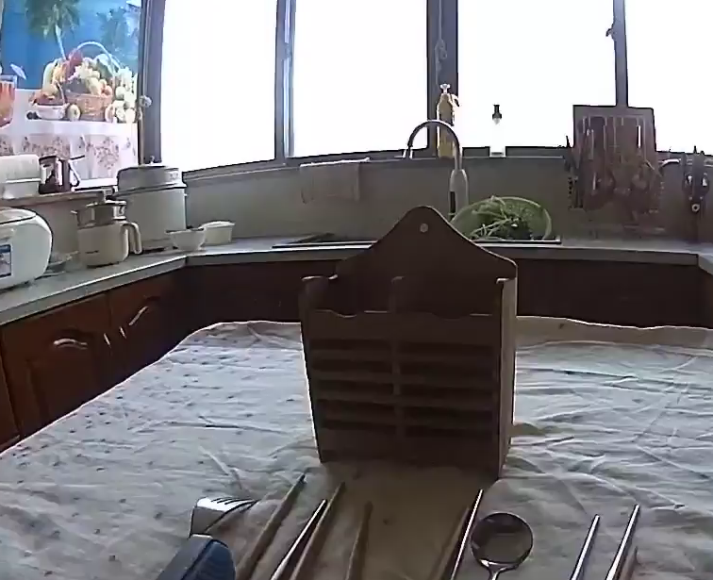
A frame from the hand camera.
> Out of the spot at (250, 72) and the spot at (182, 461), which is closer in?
spot at (182, 461)
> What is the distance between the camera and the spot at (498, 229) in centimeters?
165
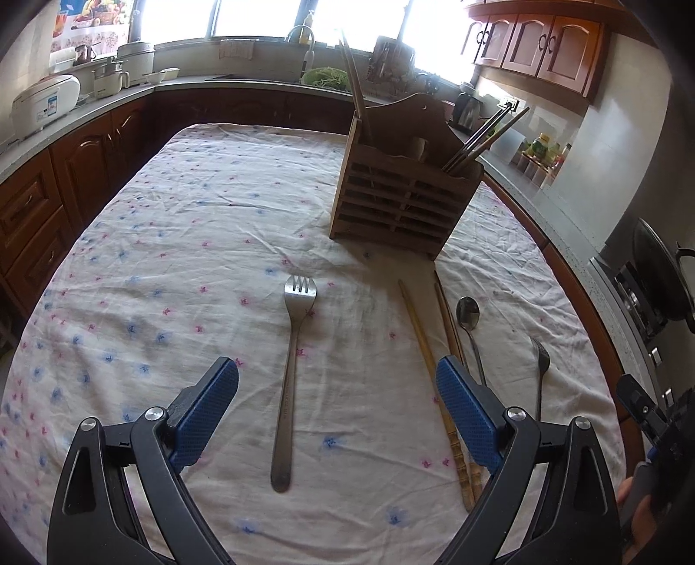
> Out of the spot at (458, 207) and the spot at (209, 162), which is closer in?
spot at (458, 207)
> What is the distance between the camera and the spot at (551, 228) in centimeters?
47
